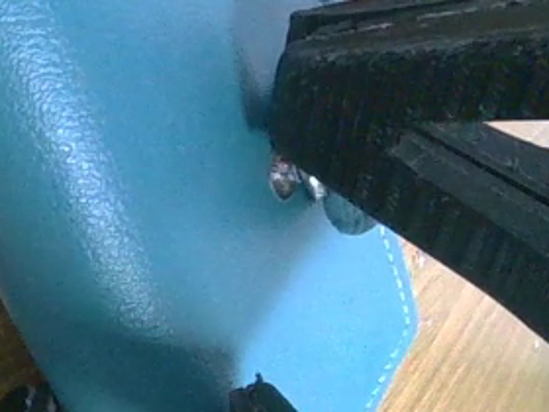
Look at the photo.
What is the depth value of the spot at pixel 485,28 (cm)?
8.3 cm

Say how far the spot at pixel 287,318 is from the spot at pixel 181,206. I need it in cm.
3.0 cm

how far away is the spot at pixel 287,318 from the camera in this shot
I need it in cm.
10.9 cm

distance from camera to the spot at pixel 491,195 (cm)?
9.7 cm

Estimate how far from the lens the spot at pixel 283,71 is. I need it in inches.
3.6 in

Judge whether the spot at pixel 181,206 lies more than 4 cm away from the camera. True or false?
true

